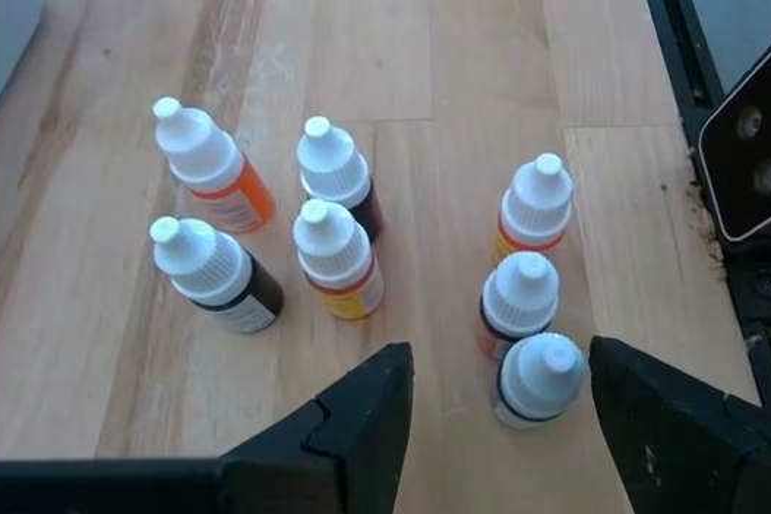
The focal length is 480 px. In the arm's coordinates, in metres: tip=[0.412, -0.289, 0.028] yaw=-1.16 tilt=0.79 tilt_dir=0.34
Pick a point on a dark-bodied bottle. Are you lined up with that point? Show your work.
Dark-bodied bottle: pixel (536, 384)
Going straight down, the gripper lands at: (497, 353)
Error right in the image ~ 0.007 m
Error up in the image ~ -0.009 m
Image right, in the arm's axes = (cos(yaw), sin(yaw)) = (cos(-1.16), sin(-1.16)) = (0.399, -0.917)
Image up, in the arm's axes = (-sin(yaw), cos(yaw)) = (0.917, 0.399)
Move = error right * image right + error up * image up = 0.007 * (0.399, -0.917) + (-0.009) * (0.917, 0.399) = (-0.005, -0.010) m
Target = tip + move = (0.412, -0.289) + (-0.005, -0.010) = (0.407, -0.299) m
Length of the move = sqrt((-0.005)**2 + (-0.010)**2) = 0.011 m
Lined up (within 0.02 m)? 0.011 < 0.02, so yes
